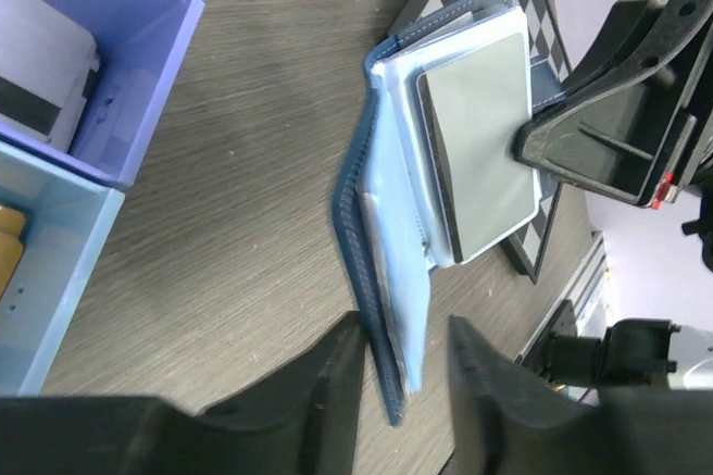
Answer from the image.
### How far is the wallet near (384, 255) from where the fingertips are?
Around 3.2 centimetres to the wallet near (384, 255).

